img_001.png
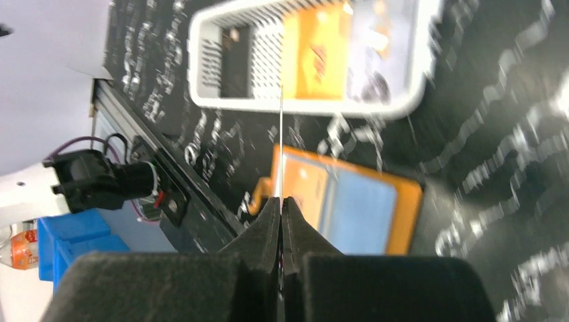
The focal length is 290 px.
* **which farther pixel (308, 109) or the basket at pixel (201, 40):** the basket at pixel (201, 40)
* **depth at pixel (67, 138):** 682 millimetres
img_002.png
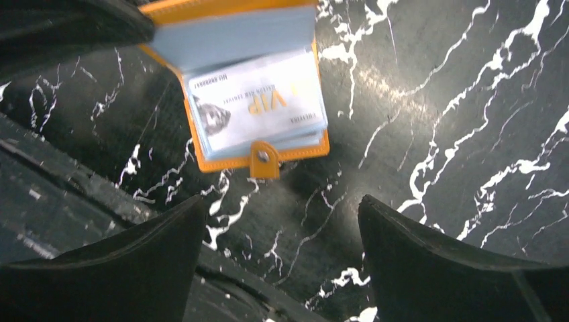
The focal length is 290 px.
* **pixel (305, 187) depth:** 234 millimetres
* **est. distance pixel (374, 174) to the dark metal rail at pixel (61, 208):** 281 millimetres
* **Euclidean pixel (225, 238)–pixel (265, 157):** 85 millimetres
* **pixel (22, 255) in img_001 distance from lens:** 750 millimetres
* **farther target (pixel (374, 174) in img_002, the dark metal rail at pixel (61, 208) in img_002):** the dark metal rail at pixel (61, 208) in img_002
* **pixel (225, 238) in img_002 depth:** 252 millimetres
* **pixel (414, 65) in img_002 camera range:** 206 millimetres
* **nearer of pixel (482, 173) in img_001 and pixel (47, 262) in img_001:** pixel (482, 173) in img_001
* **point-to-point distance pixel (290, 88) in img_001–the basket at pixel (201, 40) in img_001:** 139 millimetres
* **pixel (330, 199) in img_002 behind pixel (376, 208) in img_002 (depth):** 112 millimetres
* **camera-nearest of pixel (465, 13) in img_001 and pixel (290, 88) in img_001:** pixel (465, 13) in img_001
